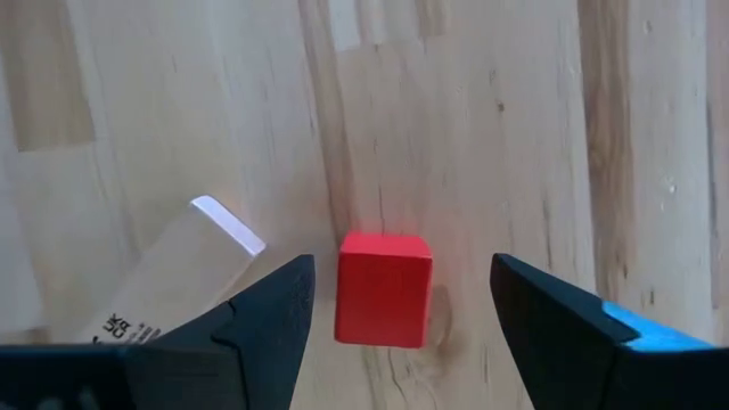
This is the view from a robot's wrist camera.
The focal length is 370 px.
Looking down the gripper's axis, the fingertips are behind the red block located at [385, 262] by 0.2 in.
